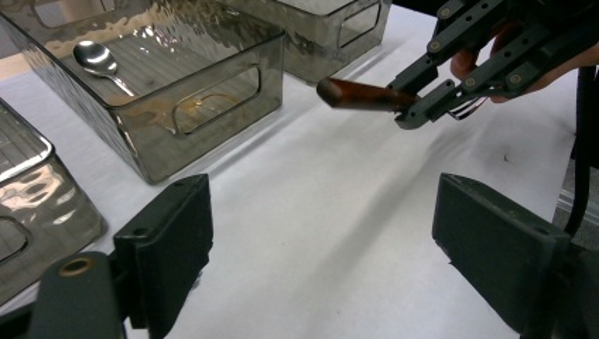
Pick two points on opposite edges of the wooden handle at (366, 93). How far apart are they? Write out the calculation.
Actual size ≈ 1.4 cm
Opposite edges: (363, 109), (368, 84)
Size in pixels = √((368 - 363)² + (109 - 84)²) = 25 px
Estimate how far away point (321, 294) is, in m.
0.189
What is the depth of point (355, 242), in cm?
21.4
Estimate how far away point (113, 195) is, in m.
0.232
